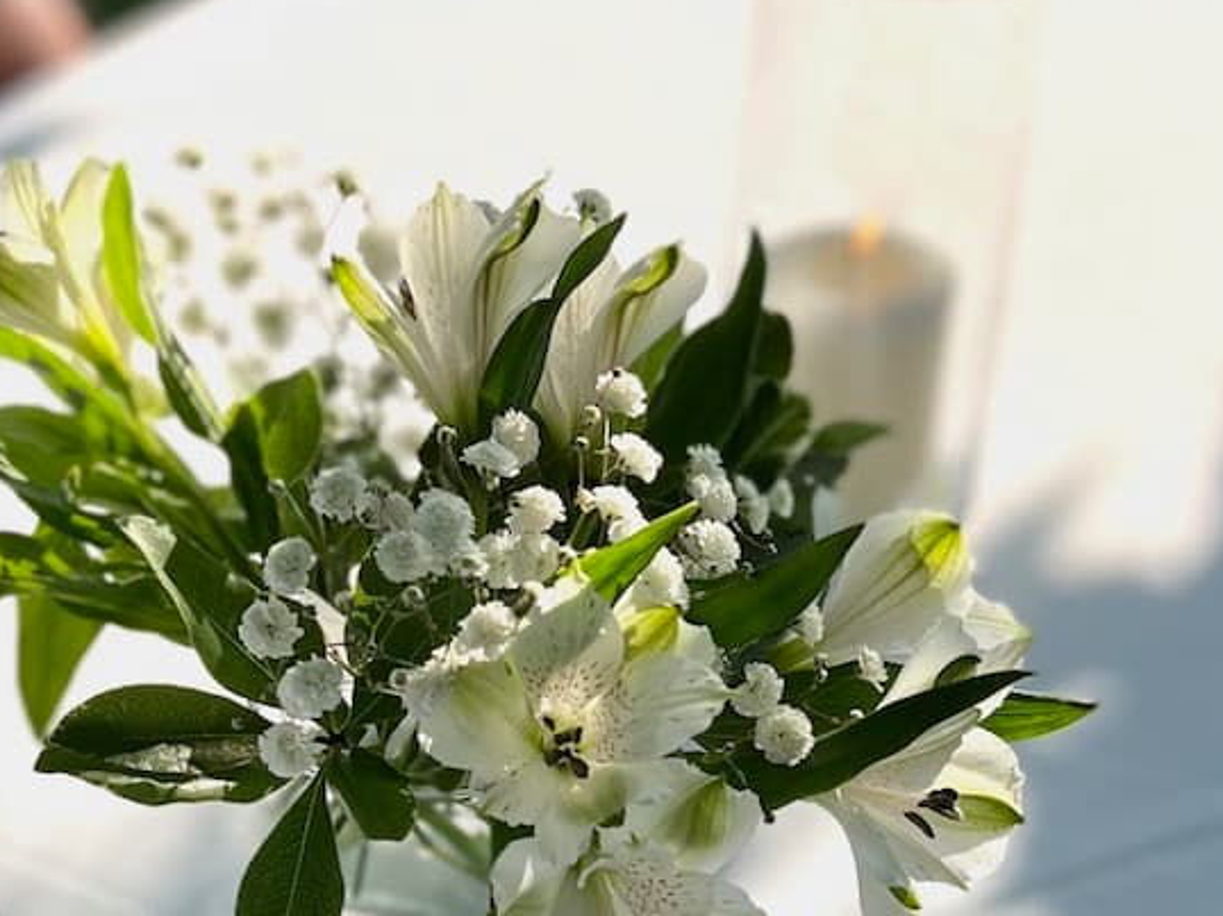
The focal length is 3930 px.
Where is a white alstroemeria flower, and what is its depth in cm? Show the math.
Pixel: (569, 712)
Endpoints: (439, 760), (714, 658)
Size in pixels = √((714 - 439)² + (760 - 658)²) = 293 px
True size ≈ 5.8 cm
Depth = focal length · true size / size in pixels = 3930 · 5.8 / 293 = 77.8 cm
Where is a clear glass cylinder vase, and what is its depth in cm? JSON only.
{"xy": [896, 157], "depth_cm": 114.6}
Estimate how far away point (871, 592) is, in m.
0.831
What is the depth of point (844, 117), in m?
1.135
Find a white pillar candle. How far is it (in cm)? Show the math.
Pixel: (869, 346)
Endpoints: (842, 228), (903, 501)
Size in pixels = √((903 - 842)² + (501 - 228)²) = 280 px
True size ≈ 8.1 cm
Depth = focal length · true size / size in pixels = 3930 · 8.1 / 280 = 113.7 cm
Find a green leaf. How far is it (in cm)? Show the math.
Pixel: (869, 739)
Endpoints: (755, 792), (1021, 671)
Size in pixels = √((1021 - 755)² + (792 - 671)²) = 292 px
True size ≈ 6.0 cm
Depth = focal length · true size / size in pixels = 3930 · 6.0 / 292 = 80.8 cm
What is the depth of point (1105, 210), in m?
1.348
